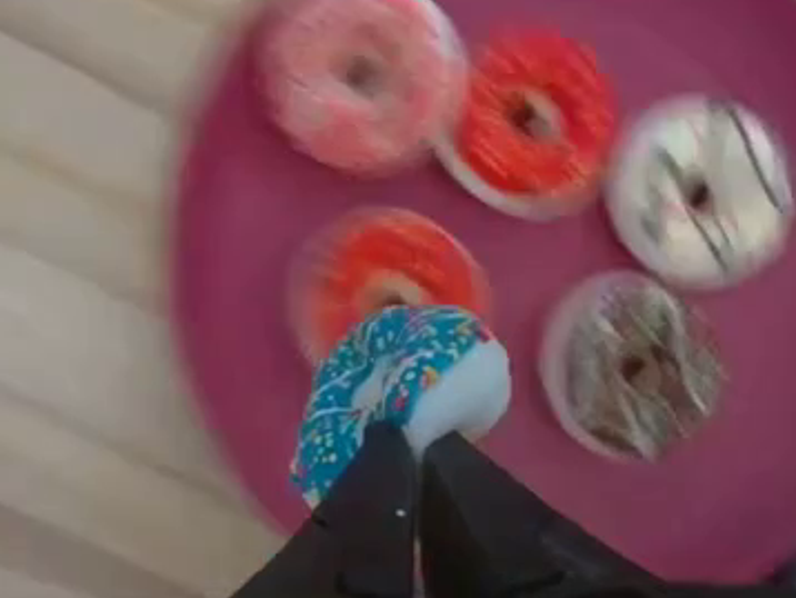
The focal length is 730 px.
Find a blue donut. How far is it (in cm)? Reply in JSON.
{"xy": [414, 374], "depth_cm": 11.3}
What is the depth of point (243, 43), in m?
0.187
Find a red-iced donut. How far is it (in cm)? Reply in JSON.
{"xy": [521, 152], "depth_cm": 19.1}
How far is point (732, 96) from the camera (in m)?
0.198
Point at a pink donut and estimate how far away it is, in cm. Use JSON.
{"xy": [363, 63], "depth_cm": 18.6}
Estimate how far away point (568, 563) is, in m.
0.066
